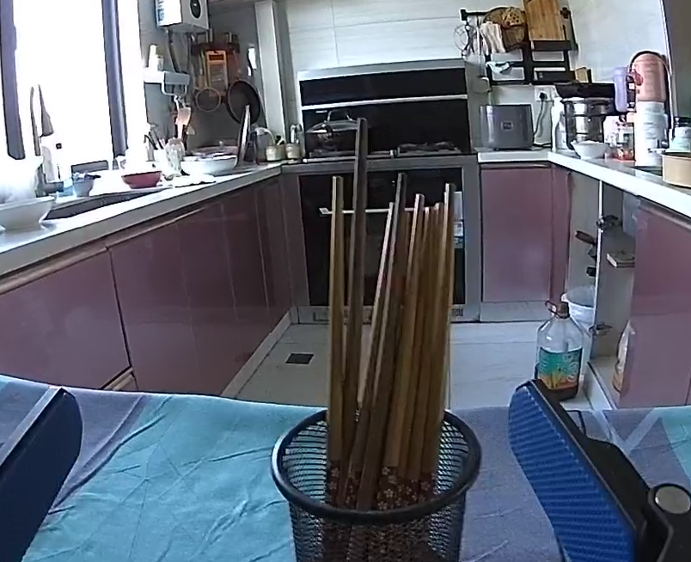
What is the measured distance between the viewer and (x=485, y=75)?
256.6 cm

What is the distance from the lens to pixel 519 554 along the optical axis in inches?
10.08

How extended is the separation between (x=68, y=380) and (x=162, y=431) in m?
0.70

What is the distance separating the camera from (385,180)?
231.6 centimetres

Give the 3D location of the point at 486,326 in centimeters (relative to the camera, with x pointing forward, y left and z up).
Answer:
(238.6, -65.6, -21.7)

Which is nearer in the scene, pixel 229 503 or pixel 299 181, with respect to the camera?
pixel 229 503

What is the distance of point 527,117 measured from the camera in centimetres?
222.5

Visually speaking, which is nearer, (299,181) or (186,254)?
(186,254)

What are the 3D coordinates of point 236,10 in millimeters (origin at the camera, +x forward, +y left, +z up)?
(2653, 590, 1521)

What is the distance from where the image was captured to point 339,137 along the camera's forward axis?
2422mm

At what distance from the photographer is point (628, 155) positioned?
1613mm

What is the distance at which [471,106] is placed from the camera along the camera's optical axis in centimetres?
256.3

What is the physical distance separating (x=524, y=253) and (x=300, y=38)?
5.461 feet

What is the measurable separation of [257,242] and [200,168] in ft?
1.26

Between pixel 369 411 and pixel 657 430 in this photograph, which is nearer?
pixel 369 411

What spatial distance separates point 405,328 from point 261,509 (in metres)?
0.16

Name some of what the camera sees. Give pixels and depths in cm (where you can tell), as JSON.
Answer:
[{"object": "black mesh holder", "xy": [377, 527]}, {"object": "oil bottle", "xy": [558, 349], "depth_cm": 166.2}]

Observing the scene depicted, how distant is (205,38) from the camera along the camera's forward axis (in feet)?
8.58
